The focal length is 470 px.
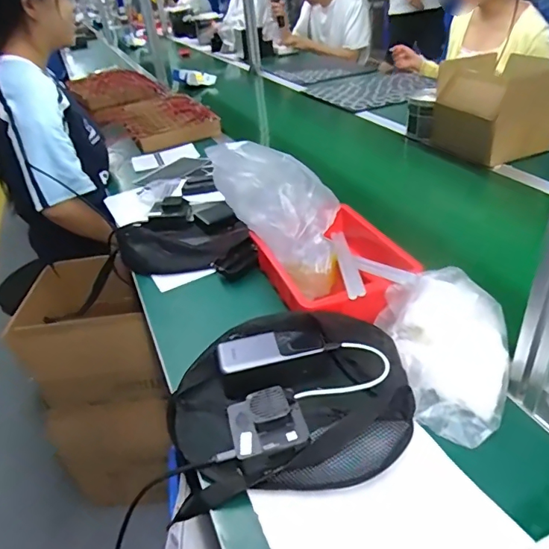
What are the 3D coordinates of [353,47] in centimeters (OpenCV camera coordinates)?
(43.7, -124.8, 257.8)

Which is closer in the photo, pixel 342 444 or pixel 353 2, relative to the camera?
pixel 342 444

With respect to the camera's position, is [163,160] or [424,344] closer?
[424,344]

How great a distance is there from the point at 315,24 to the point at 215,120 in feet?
4.80

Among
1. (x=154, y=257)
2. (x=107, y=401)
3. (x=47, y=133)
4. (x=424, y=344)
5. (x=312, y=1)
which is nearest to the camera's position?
(x=424, y=344)

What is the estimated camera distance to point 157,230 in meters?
0.94

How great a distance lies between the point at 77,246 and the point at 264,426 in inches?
41.77

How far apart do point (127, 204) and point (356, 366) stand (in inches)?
32.75

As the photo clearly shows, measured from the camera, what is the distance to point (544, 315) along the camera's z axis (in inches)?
17.95

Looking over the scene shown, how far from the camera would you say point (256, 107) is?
2102 mm

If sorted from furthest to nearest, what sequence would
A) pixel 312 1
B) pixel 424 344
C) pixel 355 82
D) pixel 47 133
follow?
pixel 312 1, pixel 355 82, pixel 47 133, pixel 424 344

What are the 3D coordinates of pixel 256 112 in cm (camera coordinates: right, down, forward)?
(-8.2, -72.8, 210.5)

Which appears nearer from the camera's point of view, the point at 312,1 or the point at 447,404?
the point at 447,404

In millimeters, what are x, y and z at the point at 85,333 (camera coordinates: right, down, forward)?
(-415, 129, 1030)

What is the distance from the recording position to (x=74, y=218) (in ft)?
3.66

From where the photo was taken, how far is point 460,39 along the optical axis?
1.76 m

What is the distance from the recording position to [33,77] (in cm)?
99.8

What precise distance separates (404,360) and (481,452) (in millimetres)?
119

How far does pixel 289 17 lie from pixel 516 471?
2.56 m

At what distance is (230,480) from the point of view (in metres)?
0.48

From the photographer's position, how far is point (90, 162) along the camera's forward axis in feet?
3.79

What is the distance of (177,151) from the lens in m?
1.38

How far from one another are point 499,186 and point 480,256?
206mm
